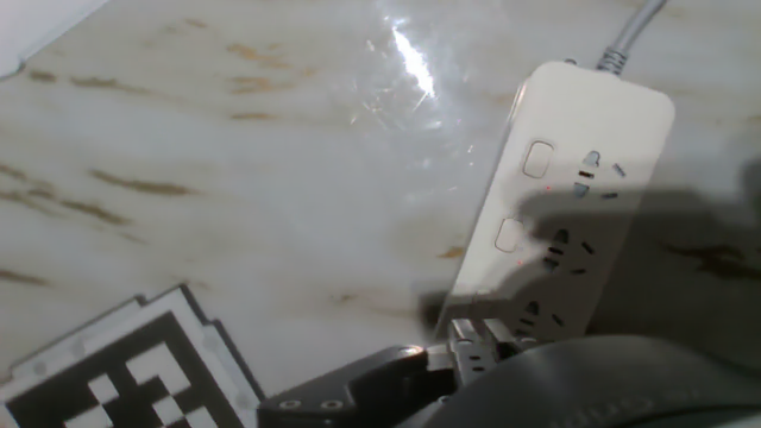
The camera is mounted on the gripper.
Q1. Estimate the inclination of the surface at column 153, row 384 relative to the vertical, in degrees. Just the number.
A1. 89

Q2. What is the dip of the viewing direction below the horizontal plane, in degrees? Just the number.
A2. 78

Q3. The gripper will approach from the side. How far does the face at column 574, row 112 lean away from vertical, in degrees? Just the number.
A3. 88

